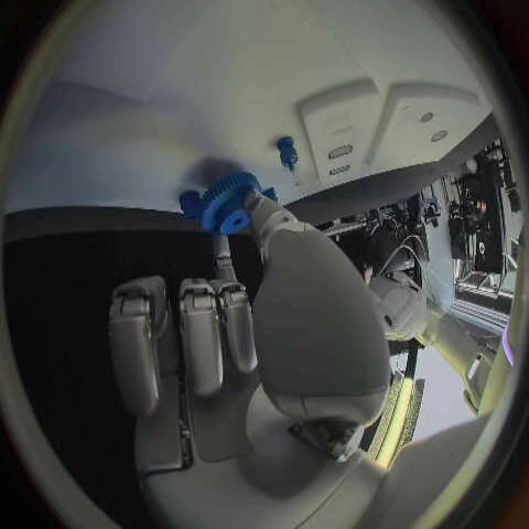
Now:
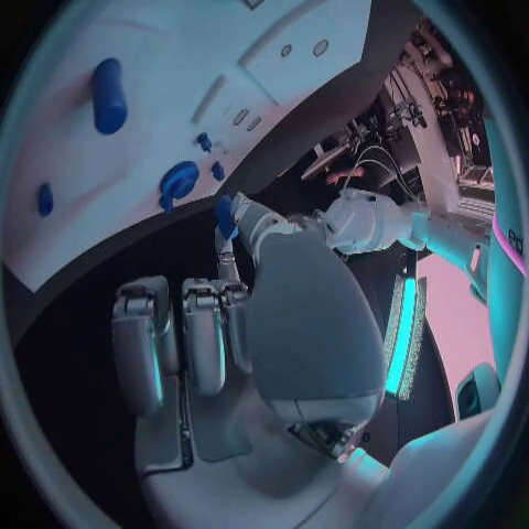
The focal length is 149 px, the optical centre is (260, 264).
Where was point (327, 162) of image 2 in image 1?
[341, 233]
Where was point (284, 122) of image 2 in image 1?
[351, 184]
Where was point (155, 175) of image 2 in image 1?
[198, 153]
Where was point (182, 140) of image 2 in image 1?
[266, 124]
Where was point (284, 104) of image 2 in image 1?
[373, 167]
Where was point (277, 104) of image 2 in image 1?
[369, 163]
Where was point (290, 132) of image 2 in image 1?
[344, 196]
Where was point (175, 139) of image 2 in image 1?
[261, 114]
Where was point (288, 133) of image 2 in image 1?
[343, 196]
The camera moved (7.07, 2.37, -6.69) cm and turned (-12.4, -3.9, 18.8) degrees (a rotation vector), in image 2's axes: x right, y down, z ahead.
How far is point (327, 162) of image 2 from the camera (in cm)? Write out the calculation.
Same point in image 1: (341, 233)
Lens distortion: too large to triangulate
Depth by eye ≈ 131.9 cm
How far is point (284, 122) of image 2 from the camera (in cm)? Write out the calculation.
Same point in image 1: (351, 184)
Lens distortion: too large to triangulate
Depth by eye ≈ 23.7 cm
